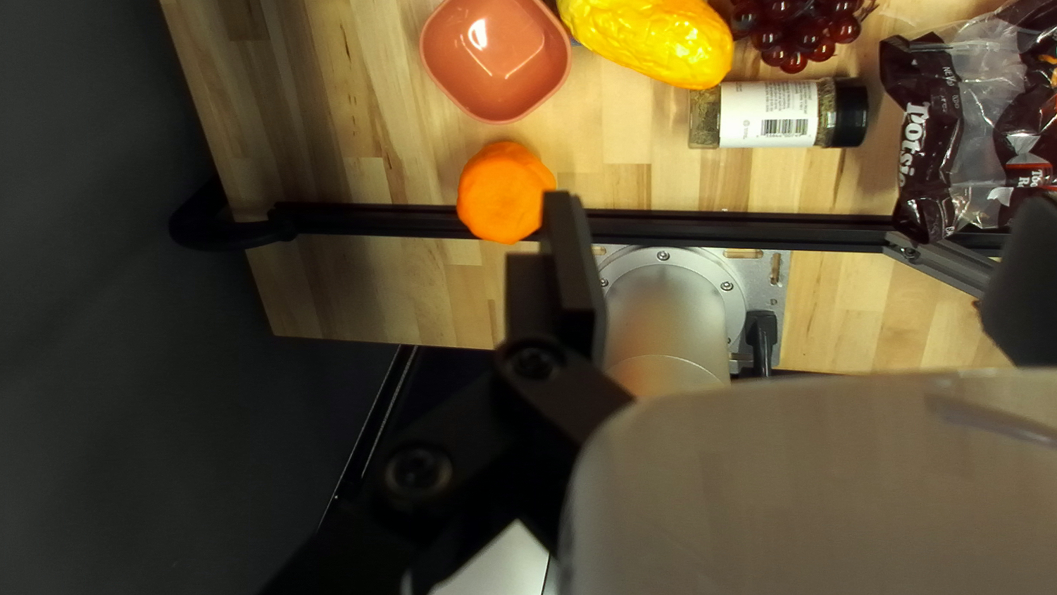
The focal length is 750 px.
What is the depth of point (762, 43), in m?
0.455
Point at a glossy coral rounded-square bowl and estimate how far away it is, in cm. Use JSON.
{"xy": [492, 35], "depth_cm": 51.4}
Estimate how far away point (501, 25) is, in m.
0.508
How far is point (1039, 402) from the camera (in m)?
0.075
